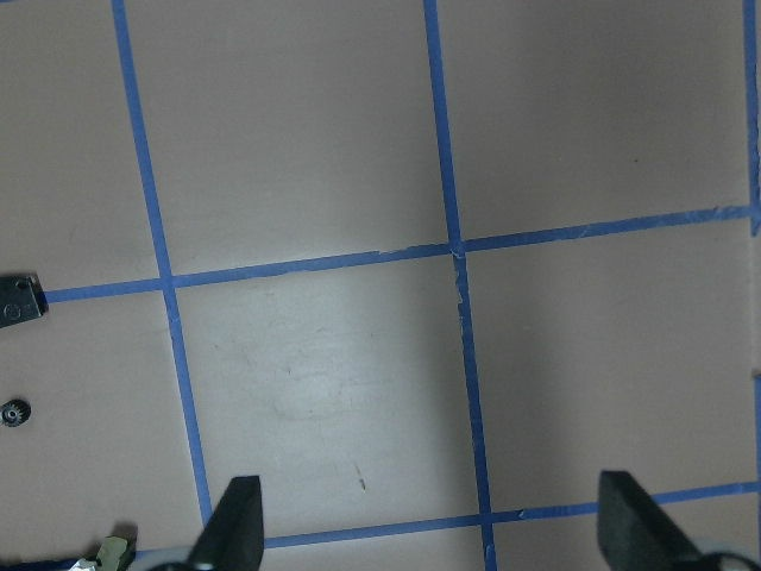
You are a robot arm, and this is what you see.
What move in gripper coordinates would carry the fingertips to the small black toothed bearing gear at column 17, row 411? Left by 32.2 centimeters, then down by 8.0 centimeters, then forward by 29.2 centimeters
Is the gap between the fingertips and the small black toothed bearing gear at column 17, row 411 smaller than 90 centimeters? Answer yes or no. Yes
